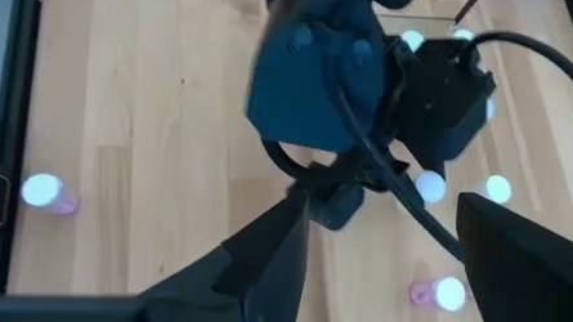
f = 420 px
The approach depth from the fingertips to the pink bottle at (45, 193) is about 21 centimetres.
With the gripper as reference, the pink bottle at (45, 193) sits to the left.
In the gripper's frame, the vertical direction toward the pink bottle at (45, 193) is down.
